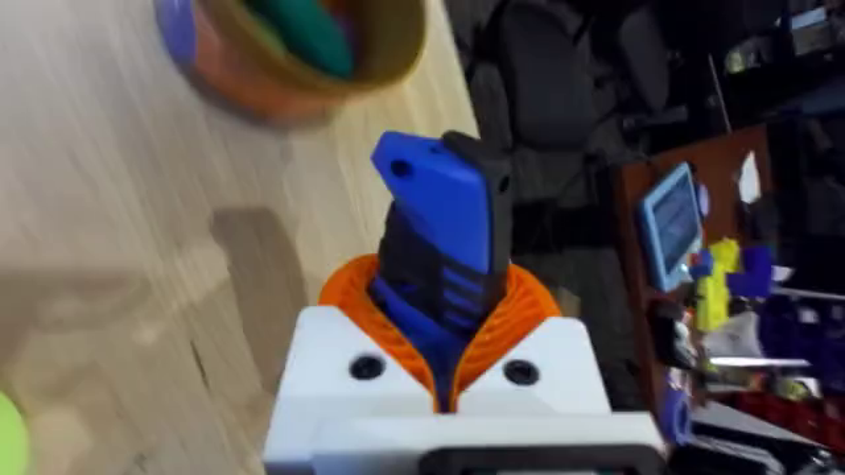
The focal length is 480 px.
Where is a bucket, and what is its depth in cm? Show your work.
Position in the image: (270, 90)
Endpoints: (178, 63), (415, 63)
Apparent size = 415 - 178 = 237 px
True size ≈ 14.2 cm
Distance = focal length · true size / apparent size = 480 · 14.2 / 237 = 28.8 cm
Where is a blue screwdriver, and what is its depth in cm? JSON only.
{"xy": [436, 244], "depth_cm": 16.2}
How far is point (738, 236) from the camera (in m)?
1.450
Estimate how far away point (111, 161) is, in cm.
25.7
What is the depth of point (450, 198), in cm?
15.6
